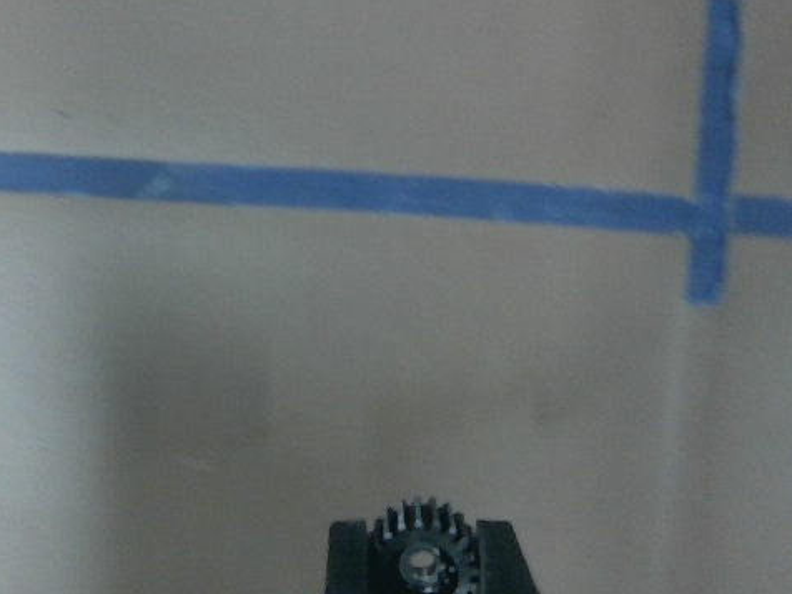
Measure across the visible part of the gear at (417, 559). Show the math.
Real size ≈ 1.9 cm
Edge pixels: (375, 559), (476, 559)
Size in pixels = 476 - 375 = 101 px
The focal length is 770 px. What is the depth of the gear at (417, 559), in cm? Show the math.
Distance from the camera = focal length · real size / size in pixels = 770 · 1.9 / 101 = 14.5 cm
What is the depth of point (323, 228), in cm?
19.8
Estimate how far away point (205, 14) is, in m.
0.192
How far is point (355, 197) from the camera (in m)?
0.197
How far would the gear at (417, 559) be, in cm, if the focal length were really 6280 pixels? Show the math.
Distance from the camera = focal length · real size / size in pixels = 6280 · 1.9 / 101 = 118.1 cm
